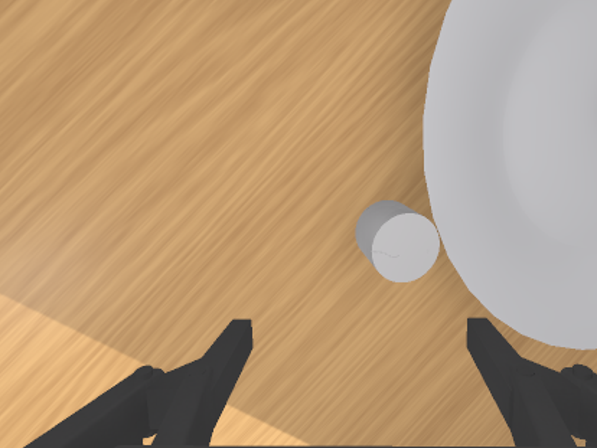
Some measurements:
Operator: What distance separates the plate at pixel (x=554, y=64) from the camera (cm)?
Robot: About 16.5 cm from the camera.
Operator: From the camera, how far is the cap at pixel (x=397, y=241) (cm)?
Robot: Looks like 15.8 cm.
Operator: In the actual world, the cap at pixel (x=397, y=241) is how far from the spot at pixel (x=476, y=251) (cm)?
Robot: Around 4.9 cm.
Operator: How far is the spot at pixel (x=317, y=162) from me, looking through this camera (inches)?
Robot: Roughly 6.7 in.
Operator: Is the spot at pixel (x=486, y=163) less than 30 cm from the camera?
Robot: Yes.
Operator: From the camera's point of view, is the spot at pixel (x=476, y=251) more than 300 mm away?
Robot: No.
